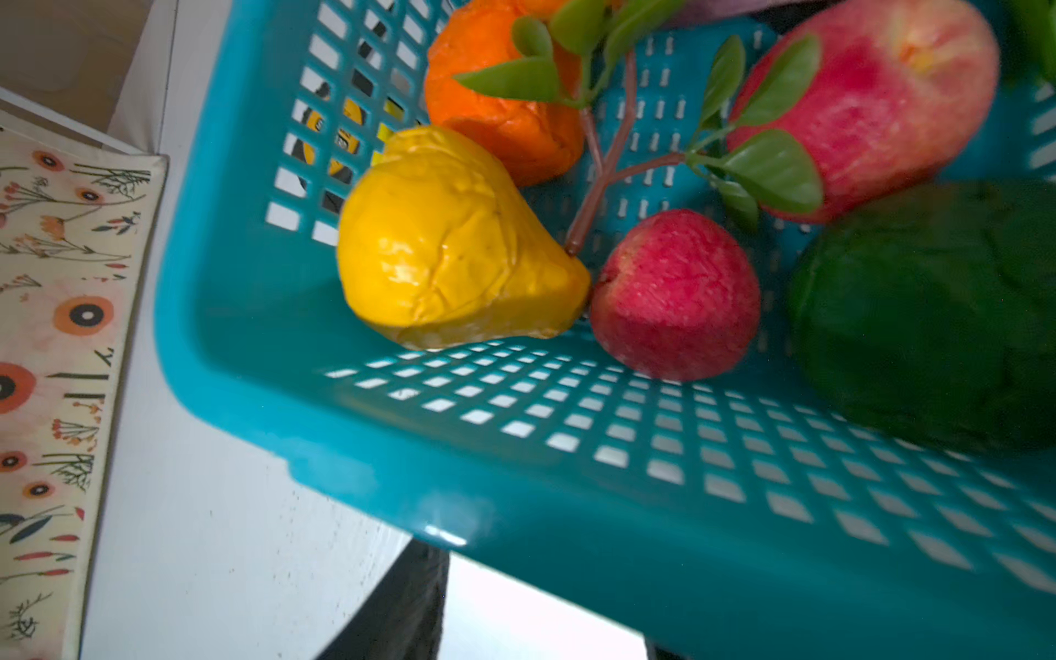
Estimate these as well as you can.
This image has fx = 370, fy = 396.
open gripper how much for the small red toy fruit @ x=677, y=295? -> 4.9 centimetres
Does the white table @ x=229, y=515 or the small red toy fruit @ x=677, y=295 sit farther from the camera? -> The white table
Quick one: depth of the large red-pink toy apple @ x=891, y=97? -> 9.6 centimetres
